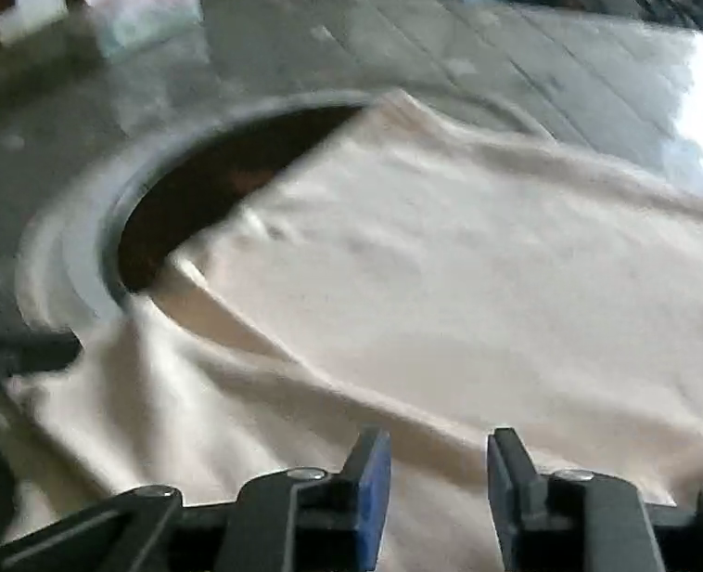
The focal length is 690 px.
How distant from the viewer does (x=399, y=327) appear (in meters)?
0.288

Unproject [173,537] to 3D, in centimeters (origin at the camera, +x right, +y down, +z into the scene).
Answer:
(-2.5, 3.4, 8.7)

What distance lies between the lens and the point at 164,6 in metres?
0.620

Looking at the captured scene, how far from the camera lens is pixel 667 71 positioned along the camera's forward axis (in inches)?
17.93

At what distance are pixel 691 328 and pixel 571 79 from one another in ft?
0.857

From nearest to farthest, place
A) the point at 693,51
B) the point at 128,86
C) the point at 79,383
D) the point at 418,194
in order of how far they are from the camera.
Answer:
the point at 79,383 < the point at 418,194 < the point at 693,51 < the point at 128,86

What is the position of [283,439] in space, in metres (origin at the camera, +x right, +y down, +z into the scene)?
(-0.025, 0.055, 0.242)

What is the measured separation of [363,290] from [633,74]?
0.955 feet

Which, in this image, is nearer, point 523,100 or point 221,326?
point 221,326

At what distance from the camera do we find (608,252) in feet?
0.992

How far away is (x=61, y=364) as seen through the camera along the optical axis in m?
0.243

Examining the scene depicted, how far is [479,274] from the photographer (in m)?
0.306

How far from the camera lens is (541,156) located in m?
0.378

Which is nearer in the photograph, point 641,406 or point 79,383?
point 641,406

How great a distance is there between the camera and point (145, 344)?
0.276 metres

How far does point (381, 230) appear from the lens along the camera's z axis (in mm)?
345

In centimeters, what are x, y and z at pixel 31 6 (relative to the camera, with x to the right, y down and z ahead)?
(-202.2, -168.2, 366.9)

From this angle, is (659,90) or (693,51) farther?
(693,51)

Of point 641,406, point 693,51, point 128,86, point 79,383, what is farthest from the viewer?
point 128,86

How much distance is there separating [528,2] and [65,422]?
5.039ft

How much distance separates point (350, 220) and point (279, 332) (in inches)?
3.35

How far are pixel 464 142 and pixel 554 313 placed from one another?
15.6 cm

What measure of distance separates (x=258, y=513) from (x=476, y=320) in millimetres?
205
